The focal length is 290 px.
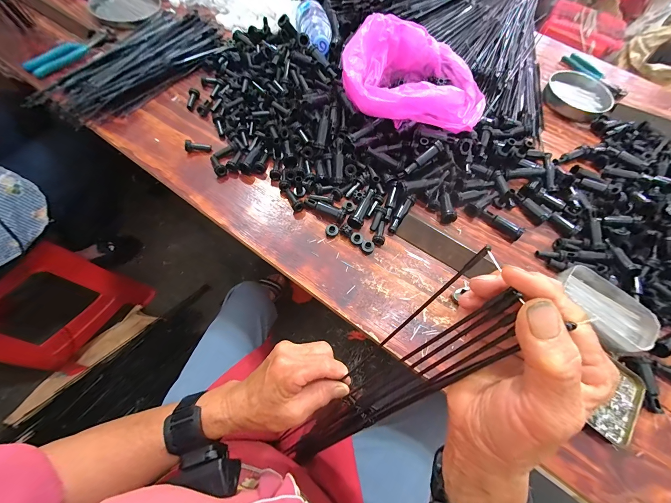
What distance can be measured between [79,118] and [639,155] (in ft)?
3.17

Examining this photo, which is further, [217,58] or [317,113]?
[217,58]

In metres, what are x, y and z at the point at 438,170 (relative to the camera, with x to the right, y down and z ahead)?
(0.161, -0.126, 0.448)

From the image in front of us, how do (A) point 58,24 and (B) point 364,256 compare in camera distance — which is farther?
(A) point 58,24

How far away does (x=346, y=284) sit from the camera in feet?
1.29

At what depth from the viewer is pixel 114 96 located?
0.48 meters

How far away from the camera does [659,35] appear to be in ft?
3.87

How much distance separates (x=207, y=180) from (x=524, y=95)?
2.035ft

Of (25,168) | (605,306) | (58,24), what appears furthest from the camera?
(25,168)

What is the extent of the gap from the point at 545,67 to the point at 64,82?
95.1 cm

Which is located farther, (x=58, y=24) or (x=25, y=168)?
(x=25, y=168)

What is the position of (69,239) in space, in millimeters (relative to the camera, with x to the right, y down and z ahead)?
(-739, -34, 799)

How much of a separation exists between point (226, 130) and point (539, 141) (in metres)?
0.56

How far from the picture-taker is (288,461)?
440mm

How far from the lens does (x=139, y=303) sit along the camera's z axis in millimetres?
1046

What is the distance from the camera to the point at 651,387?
0.35 m

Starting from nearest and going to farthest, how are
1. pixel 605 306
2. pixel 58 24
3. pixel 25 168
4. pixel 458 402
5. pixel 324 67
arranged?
pixel 458 402, pixel 605 306, pixel 324 67, pixel 58 24, pixel 25 168

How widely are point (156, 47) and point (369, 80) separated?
0.40 m

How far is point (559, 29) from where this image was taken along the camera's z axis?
119.1 cm

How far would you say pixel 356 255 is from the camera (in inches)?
16.32

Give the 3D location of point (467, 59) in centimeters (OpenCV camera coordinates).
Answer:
(25.4, -37.0, 55.3)

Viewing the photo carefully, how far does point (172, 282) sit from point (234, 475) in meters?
1.02

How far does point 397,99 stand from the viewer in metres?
0.41
